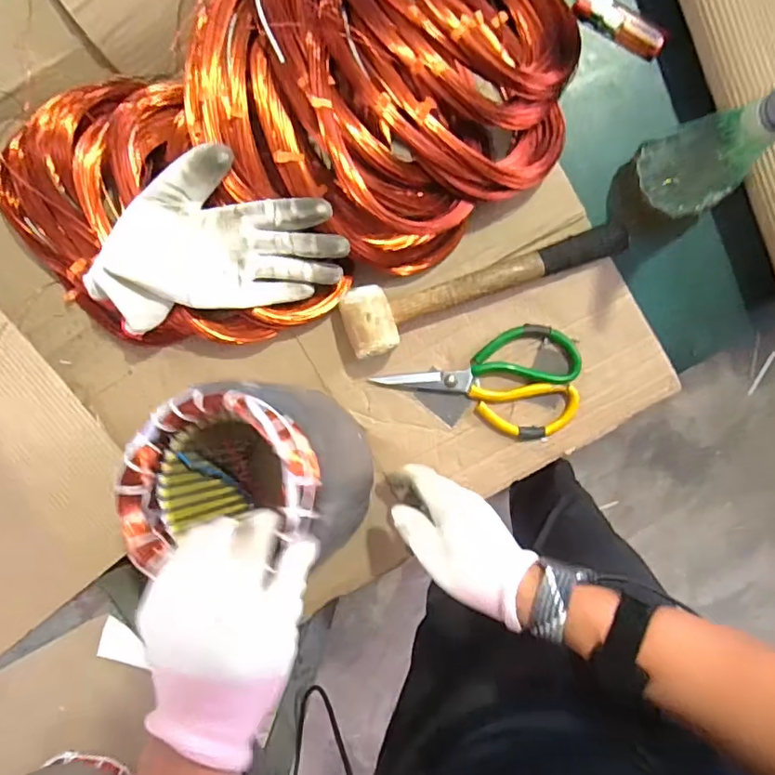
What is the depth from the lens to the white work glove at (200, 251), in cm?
43.1
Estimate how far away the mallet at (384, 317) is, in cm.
46.6
